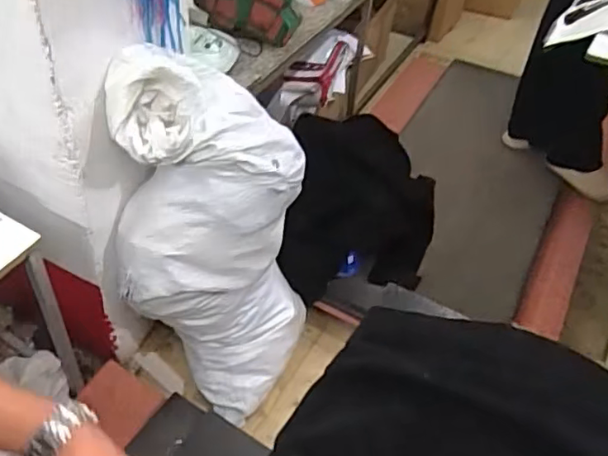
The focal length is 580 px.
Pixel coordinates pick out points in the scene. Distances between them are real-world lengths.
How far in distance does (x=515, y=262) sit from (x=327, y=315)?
0.65 meters

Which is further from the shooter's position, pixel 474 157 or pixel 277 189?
pixel 474 157

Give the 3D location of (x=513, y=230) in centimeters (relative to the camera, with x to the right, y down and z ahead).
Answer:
(68.8, 0.7, 210.8)

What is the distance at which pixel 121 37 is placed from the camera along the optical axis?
116.5 cm

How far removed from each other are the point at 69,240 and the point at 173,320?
0.34 meters

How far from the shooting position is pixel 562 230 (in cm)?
211.5

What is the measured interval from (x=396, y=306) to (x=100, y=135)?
2.662 feet

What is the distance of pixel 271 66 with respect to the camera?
1662 mm

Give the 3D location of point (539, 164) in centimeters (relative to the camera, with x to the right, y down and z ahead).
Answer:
(81.7, -22.7, 223.2)

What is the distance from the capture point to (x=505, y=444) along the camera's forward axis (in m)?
0.56

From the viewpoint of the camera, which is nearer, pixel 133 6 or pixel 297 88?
pixel 133 6

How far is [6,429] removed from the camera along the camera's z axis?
1.316 feet

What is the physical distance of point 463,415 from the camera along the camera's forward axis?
0.59 meters

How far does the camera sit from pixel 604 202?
2.16 meters

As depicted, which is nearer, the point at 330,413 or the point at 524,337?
the point at 330,413

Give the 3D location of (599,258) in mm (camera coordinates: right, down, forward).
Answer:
(1007, 105, 2232)

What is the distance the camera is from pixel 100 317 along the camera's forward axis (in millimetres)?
1609

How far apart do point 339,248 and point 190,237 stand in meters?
0.59

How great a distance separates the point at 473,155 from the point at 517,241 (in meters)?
0.37

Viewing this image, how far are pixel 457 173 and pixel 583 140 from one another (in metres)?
0.40

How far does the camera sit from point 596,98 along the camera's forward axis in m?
2.08

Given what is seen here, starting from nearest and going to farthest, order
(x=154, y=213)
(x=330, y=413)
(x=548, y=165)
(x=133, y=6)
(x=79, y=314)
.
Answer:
(x=330, y=413)
(x=133, y=6)
(x=154, y=213)
(x=79, y=314)
(x=548, y=165)

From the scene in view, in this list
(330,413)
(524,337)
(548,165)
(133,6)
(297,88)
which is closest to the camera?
(330,413)
